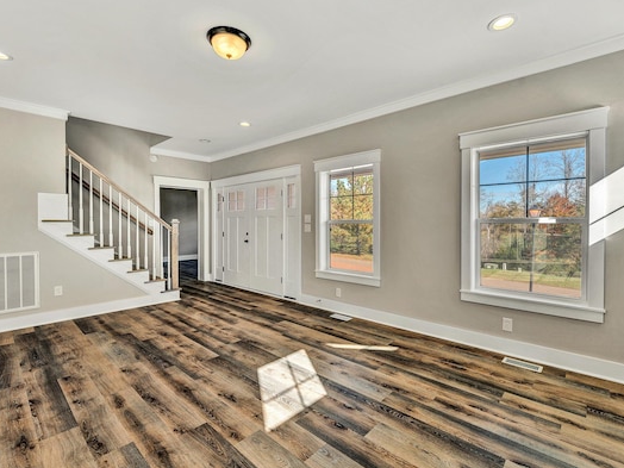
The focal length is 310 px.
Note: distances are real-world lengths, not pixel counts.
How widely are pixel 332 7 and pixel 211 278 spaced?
5689 mm

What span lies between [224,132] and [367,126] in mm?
2281

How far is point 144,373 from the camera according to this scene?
8.60 feet

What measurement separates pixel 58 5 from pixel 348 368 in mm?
3383

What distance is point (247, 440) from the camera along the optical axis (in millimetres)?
1810

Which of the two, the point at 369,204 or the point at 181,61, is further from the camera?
the point at 369,204

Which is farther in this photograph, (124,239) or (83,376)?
(124,239)

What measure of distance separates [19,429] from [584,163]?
4.50m

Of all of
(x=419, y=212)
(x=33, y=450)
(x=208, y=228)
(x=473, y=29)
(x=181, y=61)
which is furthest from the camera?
(x=208, y=228)

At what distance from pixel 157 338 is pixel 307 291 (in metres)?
2.10

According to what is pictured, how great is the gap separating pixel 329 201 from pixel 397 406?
2.93m

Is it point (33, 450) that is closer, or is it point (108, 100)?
point (33, 450)

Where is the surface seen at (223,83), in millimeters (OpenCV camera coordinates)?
(-910, -1547, 3155)

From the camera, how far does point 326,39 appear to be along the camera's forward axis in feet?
7.77

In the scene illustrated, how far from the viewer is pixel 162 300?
4891 mm

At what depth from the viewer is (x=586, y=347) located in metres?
2.52

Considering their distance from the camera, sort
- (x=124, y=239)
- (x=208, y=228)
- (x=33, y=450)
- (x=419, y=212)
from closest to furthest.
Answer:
(x=33, y=450), (x=419, y=212), (x=124, y=239), (x=208, y=228)

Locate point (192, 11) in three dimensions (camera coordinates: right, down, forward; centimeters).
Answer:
(-81, -151, 207)

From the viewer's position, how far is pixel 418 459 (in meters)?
1.65

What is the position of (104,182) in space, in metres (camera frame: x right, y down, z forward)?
(-3.21, -0.80, 4.81)

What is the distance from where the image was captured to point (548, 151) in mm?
2737

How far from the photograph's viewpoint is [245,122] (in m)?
4.31

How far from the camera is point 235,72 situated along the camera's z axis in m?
2.91
